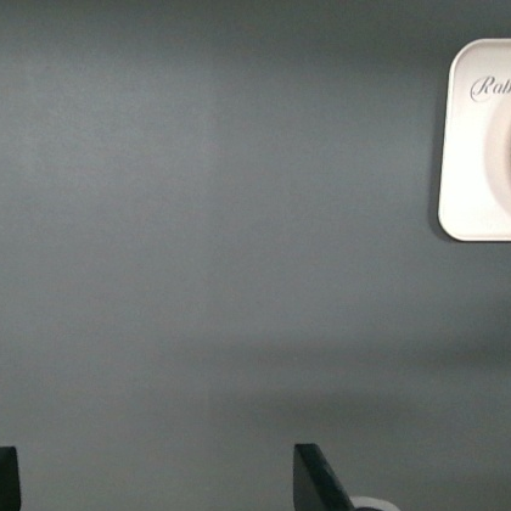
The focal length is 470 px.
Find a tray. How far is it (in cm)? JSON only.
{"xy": [476, 158], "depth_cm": 54.4}
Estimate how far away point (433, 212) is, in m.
0.555
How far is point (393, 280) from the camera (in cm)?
56.8
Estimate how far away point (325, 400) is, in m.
0.591
